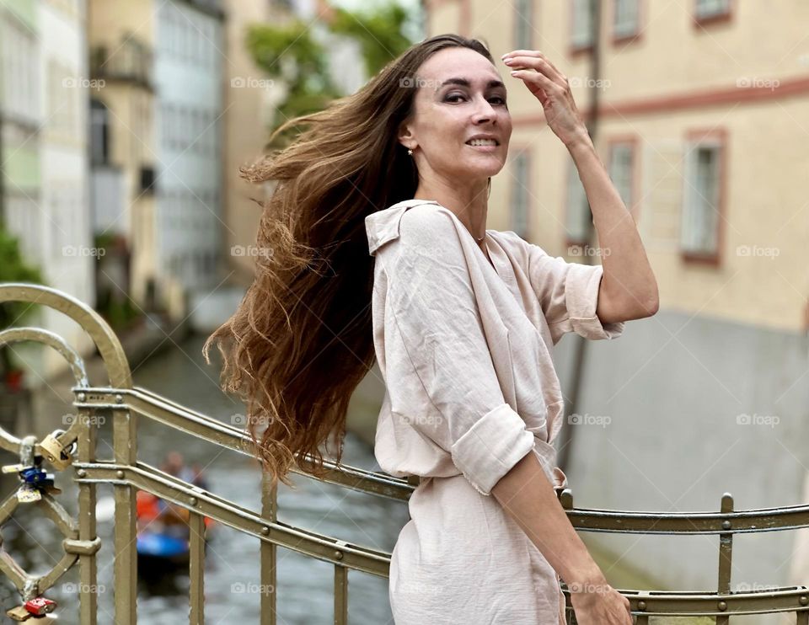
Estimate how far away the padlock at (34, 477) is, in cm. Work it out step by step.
Edges: (20, 479), (52, 476)
True size: about 5.2 cm
Size in the image = sqrt((52 - 20)^2 + (479 - 476)^2) = 32 px
Focal length: about 1180 px
Depth = focal length * true size / size in the image = 1180 * 5.2 / 32 = 191.8 cm
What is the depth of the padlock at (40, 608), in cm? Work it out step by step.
Edges: (27, 612), (54, 601)
True size: about 4.7 cm
Size in the image = sqrt((54 - 27)^2 + (612 - 601)^2) = 29 px
Depth = focal length * true size / size in the image = 1180 * 4.7 / 29 = 191.2 cm
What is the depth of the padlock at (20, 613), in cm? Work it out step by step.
Edges: (6, 611), (32, 616)
True size: about 4.2 cm
Size in the image = sqrt((32 - 6)^2 + (616 - 611)^2) = 26 px
Depth = focal length * true size / size in the image = 1180 * 4.2 / 26 = 190.6 cm
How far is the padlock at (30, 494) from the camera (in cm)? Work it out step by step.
Edges: (15, 494), (41, 494)
True size: about 4.2 cm
Size in the image = 41 - 15 = 26 px
Depth = focal length * true size / size in the image = 1180 * 4.2 / 26 = 190.6 cm
